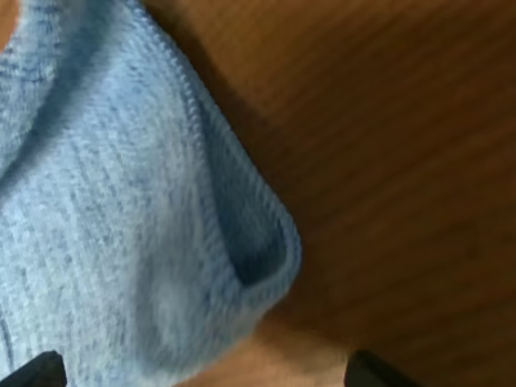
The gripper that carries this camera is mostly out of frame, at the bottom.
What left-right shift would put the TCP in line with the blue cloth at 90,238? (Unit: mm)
Left by 36 millimeters.
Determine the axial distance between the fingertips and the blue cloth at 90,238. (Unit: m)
0.053 meters.
